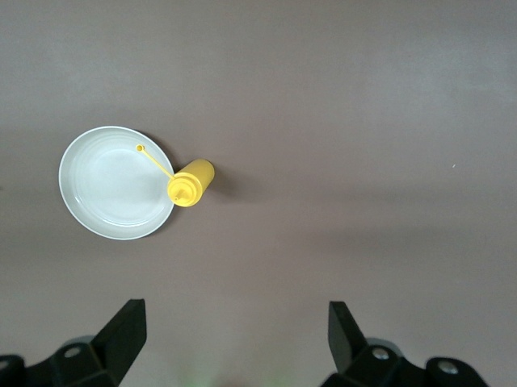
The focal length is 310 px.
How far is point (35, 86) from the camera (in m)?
0.51
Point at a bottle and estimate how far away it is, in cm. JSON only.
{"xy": [190, 184], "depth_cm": 40.8}
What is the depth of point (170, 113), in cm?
52.6
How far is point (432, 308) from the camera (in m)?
0.62
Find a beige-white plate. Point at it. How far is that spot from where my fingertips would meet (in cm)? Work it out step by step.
Where the fingertips would meet: at (239, 308), depth ≈ 16.4 cm
Beige-white plate: at (114, 181), depth ≈ 54.8 cm
Ahead = object depth - fingertip depth = 54.8 - 16.4 = 38.4 cm
Right of the fingertips ≈ -24.6 cm
Down from the fingertips ≈ -8.3 cm
Straight-line distance = sqrt(ahead^2 + right^2 + down^2) = sqrt(38.4^2 + (-24.6)^2 + (-8.3)^2) = 46.4 cm
